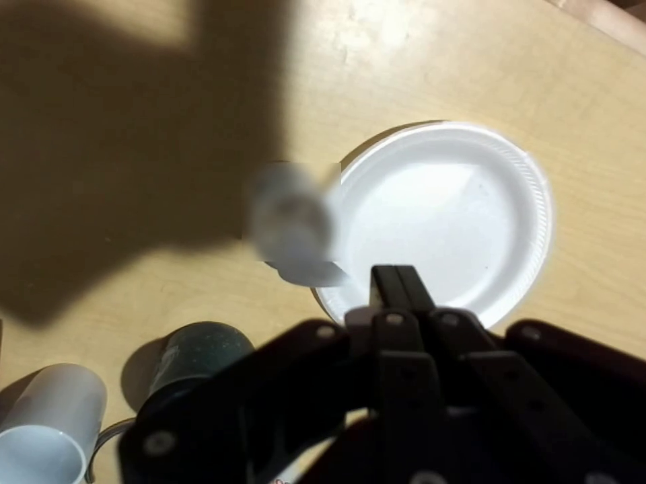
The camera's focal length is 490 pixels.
plate visible: true
